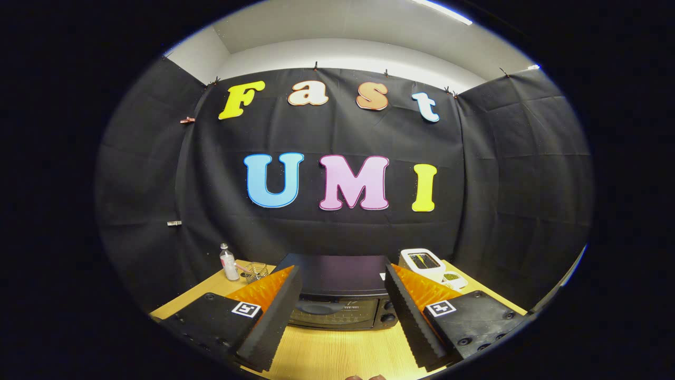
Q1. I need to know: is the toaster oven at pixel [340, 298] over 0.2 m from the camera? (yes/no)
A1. Yes.

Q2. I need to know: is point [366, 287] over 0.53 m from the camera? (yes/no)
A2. No.

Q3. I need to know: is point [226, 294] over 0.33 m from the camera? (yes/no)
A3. Yes.

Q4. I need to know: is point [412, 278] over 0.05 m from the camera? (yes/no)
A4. Yes.

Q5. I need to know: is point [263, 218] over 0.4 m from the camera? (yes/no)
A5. Yes.

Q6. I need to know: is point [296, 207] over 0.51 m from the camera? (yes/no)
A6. Yes.

